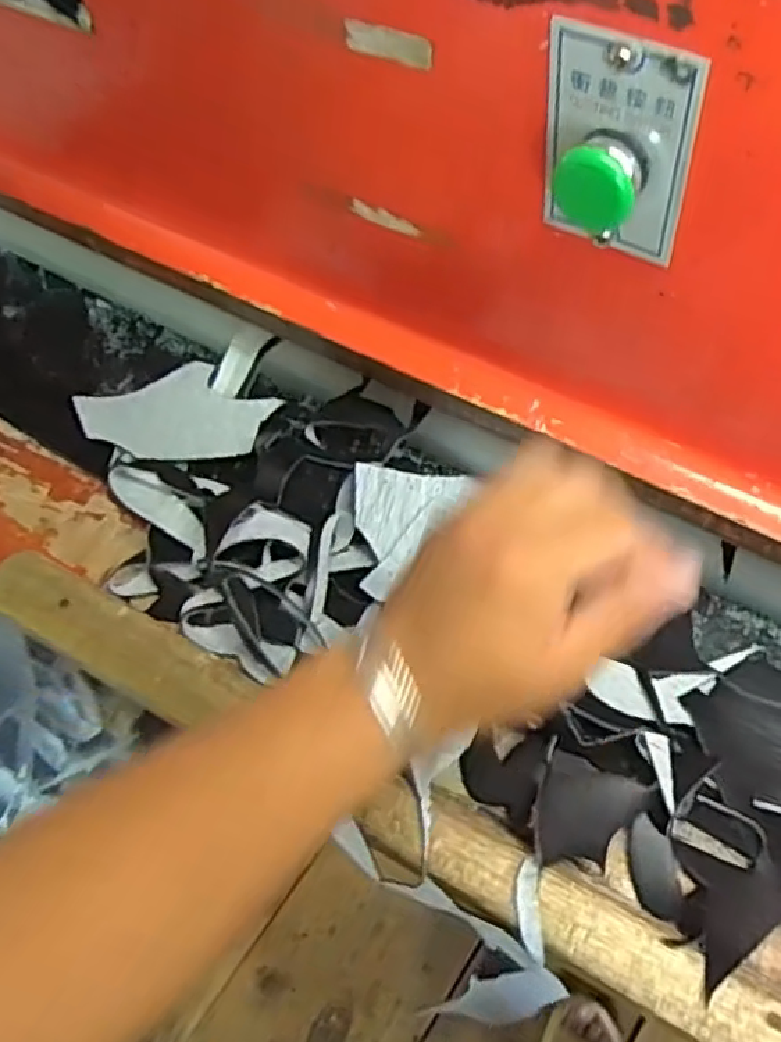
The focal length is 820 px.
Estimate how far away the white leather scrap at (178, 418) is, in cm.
59.9
